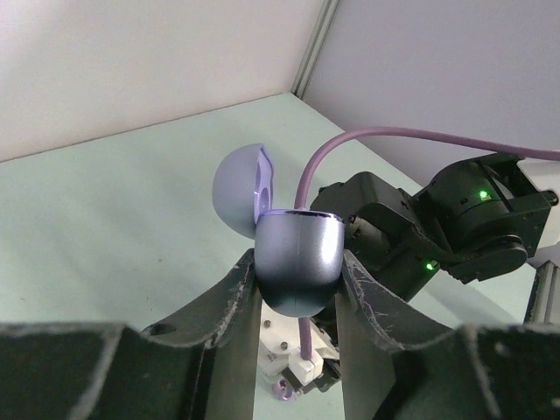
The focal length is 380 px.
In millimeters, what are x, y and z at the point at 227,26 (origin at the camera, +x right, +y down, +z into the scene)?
(-93, -331, 686)

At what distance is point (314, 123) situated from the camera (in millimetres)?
892

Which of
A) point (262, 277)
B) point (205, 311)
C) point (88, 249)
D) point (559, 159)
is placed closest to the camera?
point (205, 311)

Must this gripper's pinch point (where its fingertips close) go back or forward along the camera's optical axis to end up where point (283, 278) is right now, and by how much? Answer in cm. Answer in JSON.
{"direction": "back", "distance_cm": 3.9}

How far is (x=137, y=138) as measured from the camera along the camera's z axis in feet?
2.135

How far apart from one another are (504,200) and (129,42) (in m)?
0.543

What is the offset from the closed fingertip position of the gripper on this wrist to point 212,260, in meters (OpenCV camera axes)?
(-0.100, 0.049, 0.368)

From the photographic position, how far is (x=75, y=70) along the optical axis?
531 mm

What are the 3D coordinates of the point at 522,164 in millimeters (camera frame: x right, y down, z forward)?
(189, -35, 278)

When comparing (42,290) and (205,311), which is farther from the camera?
(42,290)

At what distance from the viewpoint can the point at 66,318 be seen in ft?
1.339

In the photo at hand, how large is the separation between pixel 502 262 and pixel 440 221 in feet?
0.173

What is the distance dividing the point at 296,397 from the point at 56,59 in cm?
51.2

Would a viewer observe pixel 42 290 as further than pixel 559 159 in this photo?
Yes

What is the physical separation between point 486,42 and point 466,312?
52.1 cm

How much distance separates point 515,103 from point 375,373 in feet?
2.810

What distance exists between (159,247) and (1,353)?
493 millimetres

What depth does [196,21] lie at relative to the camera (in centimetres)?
62.7

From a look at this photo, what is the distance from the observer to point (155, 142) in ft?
2.157

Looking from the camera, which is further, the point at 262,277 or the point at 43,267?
the point at 43,267

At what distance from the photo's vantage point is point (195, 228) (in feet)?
1.801

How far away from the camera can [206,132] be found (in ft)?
2.381

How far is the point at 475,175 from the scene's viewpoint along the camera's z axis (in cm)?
28.0

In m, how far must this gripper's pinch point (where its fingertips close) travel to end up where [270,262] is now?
0.030

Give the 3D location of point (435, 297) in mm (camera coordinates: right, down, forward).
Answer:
(255, 144, 598)

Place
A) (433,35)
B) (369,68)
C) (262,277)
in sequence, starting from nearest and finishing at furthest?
(262,277) < (433,35) < (369,68)

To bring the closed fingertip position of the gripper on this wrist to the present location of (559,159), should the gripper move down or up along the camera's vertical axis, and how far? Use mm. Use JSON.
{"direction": "up", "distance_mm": 58}
